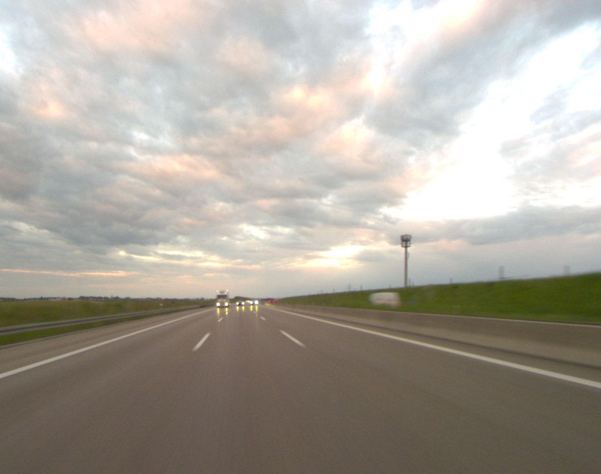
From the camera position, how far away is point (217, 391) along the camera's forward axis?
714cm

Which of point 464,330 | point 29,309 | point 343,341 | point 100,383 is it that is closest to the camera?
point 100,383

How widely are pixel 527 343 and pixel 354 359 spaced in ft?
13.3

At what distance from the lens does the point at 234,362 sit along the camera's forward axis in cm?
1065

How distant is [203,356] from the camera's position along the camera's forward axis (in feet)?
38.8

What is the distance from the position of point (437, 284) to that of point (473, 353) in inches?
2628

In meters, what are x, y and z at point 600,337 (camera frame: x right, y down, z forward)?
(5.69, 2.03, 8.95)

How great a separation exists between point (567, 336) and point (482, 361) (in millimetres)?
1827

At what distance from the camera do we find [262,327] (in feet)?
78.1

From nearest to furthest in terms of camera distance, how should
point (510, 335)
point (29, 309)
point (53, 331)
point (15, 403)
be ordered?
point (15, 403) → point (510, 335) → point (53, 331) → point (29, 309)

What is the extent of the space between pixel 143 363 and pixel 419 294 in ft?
230

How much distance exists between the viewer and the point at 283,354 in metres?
12.3

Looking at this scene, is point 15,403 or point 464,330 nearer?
point 15,403

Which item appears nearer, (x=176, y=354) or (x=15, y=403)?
(x=15, y=403)

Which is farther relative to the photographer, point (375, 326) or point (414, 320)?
point (375, 326)

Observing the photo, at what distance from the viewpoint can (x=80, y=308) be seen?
96.8 ft

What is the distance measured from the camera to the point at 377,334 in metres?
18.2

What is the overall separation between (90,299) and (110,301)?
4.56 m

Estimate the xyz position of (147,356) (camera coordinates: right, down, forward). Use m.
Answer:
(-4.79, 3.66, 12.02)

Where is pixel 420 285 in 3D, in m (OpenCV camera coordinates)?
(22.00, 9.67, 84.27)

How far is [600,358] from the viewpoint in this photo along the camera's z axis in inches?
349

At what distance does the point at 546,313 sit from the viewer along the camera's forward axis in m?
41.5

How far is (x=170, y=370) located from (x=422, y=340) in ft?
31.4
